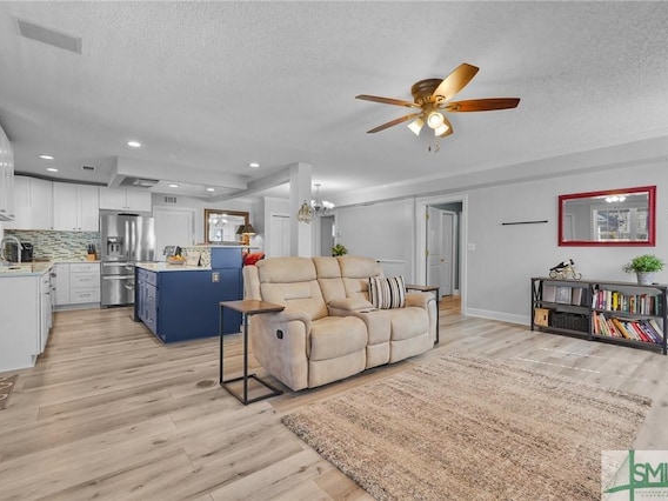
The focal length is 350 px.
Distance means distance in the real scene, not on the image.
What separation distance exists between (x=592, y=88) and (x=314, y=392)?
10.7 ft

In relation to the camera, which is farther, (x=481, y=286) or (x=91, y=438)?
(x=481, y=286)

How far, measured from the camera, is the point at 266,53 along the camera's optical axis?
2.33 meters

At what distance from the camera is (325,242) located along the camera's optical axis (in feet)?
32.0

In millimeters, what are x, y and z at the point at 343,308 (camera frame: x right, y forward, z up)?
(101, 3409, -563)

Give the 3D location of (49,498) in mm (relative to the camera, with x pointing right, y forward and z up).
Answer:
(-1266, 1621, -1106)

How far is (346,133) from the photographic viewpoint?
393 cm

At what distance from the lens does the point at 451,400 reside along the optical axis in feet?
8.44

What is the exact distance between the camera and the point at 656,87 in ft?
8.93

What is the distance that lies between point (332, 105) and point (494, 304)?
163 inches

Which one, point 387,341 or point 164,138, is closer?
point 387,341

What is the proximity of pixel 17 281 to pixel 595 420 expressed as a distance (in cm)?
476

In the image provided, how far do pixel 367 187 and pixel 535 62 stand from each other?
4.94m

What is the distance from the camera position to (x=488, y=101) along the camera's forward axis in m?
2.40

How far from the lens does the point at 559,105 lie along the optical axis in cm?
308

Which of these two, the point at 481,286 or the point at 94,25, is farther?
the point at 481,286

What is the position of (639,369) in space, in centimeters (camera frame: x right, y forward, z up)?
(287, 322, -112)

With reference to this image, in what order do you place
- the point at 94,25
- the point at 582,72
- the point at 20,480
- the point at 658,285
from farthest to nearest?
the point at 658,285, the point at 582,72, the point at 94,25, the point at 20,480

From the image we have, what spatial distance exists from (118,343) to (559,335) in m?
5.46

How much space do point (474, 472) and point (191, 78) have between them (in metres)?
3.14

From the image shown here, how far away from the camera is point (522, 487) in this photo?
1629 mm

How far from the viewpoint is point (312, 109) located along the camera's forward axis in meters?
3.29

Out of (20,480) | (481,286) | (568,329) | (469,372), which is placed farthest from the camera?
(481,286)
